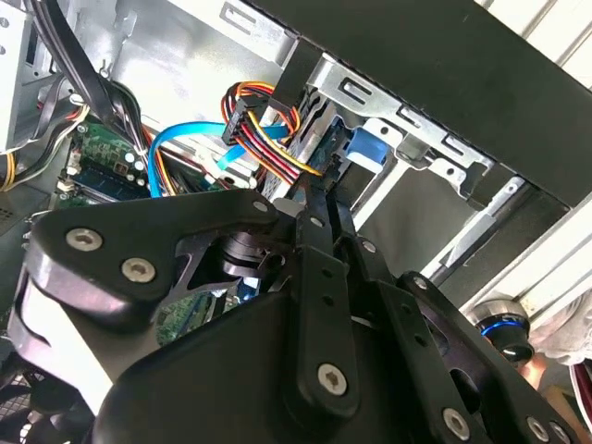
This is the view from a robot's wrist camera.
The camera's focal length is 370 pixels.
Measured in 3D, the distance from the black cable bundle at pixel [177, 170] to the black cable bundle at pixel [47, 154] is 13.0 cm.
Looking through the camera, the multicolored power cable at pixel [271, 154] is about 16.1 cm away.
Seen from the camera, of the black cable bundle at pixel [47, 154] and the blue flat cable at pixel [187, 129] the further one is the black cable bundle.
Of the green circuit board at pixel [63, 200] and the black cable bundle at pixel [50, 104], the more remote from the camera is the green circuit board.
